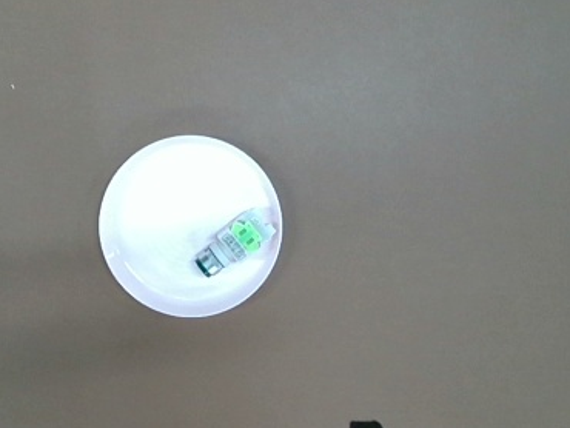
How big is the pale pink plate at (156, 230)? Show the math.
Real size ≈ 18.6 cm
Opposite edges: (149, 144), (231, 308)
Apparent size = √((231 - 149)² + (308 - 144)²) = 183 px
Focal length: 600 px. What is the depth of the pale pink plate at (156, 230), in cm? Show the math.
Depth = focal length × real size / apparent size = 600 × 18.6 / 183 = 61.0 cm
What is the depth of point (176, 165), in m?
0.60
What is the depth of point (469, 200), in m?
0.61
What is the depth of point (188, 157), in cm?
60.3
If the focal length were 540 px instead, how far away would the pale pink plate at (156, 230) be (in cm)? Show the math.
Depth = focal length × real size / apparent size = 540 × 18.6 / 183 = 54.9 cm
